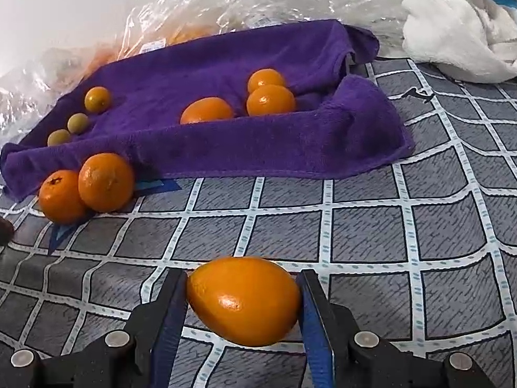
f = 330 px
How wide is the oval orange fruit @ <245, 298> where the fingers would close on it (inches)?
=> About 1.5 in.
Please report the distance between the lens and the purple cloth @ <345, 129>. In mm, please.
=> Depth: 174 mm.
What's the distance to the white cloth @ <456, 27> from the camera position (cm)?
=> That's 19.8 cm.
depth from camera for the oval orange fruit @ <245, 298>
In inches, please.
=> It's 3.8 in away.
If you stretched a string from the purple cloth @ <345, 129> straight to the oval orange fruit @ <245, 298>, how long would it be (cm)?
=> It comes to 11.7 cm.
